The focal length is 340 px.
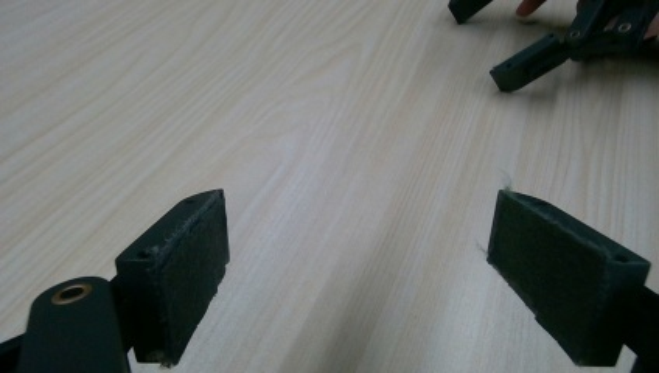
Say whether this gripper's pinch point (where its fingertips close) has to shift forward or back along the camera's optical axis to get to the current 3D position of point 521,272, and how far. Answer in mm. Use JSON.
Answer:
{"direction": "back", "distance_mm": 30}

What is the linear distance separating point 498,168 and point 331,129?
102mm

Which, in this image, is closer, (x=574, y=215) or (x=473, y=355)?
(x=473, y=355)

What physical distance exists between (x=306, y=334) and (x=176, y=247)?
0.306 ft

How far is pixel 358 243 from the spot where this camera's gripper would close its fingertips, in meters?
0.06

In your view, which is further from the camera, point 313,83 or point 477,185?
point 313,83

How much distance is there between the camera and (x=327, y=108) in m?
0.22

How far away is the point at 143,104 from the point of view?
219 mm

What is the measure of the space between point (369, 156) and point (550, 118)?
12.9 cm

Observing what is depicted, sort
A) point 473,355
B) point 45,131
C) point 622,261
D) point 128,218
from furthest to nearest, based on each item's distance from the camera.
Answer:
point 45,131, point 128,218, point 473,355, point 622,261

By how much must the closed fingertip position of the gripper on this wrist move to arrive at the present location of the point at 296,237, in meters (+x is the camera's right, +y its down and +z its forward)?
(-0.026, 0.018, 0.056)

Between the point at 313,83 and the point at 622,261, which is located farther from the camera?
the point at 313,83

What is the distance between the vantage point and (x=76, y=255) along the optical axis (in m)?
0.16

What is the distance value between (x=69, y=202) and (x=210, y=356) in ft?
0.38

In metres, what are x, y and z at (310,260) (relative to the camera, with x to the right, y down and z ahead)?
(-0.009, 0.035, 0.163)

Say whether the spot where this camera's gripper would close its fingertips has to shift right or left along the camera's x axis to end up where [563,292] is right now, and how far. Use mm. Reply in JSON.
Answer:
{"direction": "right", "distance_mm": 41}

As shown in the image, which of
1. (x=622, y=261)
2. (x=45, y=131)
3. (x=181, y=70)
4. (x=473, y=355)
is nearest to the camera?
(x=622, y=261)

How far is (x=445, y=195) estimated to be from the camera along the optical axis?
187 mm

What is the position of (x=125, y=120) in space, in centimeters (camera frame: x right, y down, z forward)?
(-12.9, -4.2, 21.1)

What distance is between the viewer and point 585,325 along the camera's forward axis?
0.07 m

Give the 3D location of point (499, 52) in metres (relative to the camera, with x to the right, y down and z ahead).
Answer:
(0.134, -0.106, 0.264)

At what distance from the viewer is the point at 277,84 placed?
23.4 centimetres

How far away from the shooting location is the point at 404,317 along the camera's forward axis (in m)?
0.15

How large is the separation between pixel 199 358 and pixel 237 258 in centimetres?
4.4

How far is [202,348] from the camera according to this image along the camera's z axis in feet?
0.46

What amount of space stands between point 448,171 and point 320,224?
82 millimetres

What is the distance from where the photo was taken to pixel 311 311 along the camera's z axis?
0.15m
